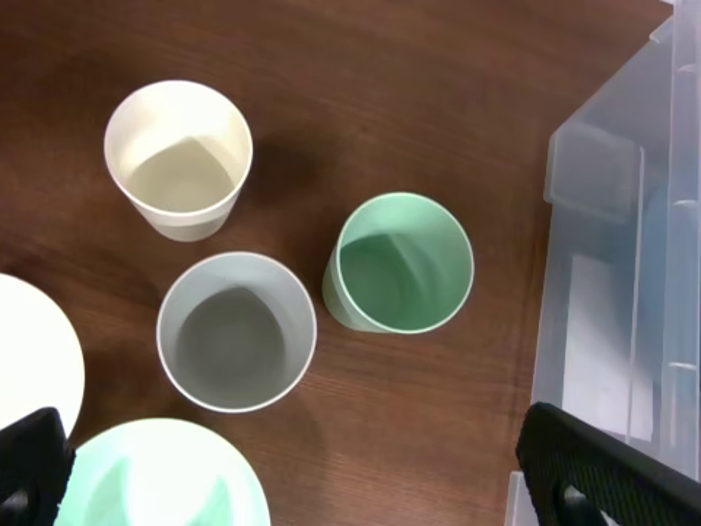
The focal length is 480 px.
Input: Going to the green cup located at (x=400, y=265) after the cream cup located at (x=178, y=158), would the gripper head left or right?
Output: right
Input: Spin the picture half a turn in its own plane. Which side of the grey cup located at (x=237, y=330) is the green cup located at (x=400, y=265) on then, right or left?
Output: left
